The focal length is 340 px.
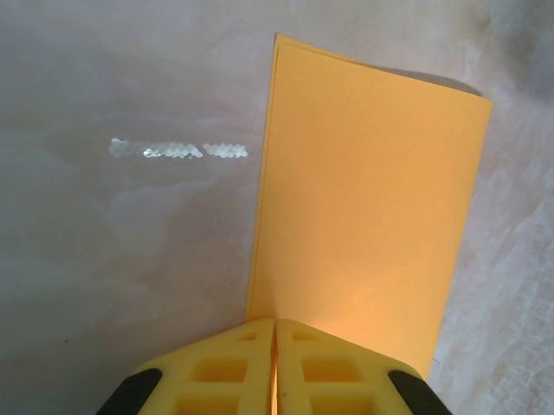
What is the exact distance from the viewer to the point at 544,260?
0.724 feet

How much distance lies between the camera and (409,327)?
0.137 metres

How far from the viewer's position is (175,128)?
0.216 ft

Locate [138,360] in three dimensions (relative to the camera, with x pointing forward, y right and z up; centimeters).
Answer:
(7.3, -2.9, -3.3)

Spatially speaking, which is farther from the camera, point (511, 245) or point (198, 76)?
point (511, 245)

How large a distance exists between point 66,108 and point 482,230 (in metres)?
0.167

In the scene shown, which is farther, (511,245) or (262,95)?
(511,245)

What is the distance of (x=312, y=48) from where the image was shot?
0.259ft

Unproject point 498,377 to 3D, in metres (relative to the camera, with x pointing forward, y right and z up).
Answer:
(0.226, 0.152, -0.112)

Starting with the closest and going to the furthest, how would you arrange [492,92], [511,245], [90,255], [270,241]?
1. [90,255]
2. [270,241]
3. [492,92]
4. [511,245]

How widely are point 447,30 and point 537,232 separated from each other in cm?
15.5

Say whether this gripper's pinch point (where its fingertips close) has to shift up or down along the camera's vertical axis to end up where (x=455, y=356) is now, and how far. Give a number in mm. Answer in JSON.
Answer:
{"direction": "down", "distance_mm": 42}

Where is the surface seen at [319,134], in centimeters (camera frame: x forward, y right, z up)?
(8.7, 1.2, 1.9)

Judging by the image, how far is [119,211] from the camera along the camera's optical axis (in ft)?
0.209

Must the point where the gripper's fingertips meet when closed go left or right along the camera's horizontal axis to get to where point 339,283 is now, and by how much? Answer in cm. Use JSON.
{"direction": "right", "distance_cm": 2.0}

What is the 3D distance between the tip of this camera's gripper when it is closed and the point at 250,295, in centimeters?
1.6

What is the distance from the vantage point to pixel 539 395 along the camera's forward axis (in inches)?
12.39

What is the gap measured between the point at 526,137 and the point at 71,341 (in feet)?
0.637

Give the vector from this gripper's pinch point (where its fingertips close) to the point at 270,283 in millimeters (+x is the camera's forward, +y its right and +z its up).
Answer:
(-5, -1, 15)

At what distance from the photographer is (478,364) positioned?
198mm

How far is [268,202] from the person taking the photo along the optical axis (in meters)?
0.083

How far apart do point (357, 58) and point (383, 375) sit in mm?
74

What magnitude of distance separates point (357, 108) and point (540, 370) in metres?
0.333

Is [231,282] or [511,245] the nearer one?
[231,282]

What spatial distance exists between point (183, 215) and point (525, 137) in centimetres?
16.7

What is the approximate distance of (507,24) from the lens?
0.410 ft

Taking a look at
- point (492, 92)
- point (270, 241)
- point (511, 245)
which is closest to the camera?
point (270, 241)
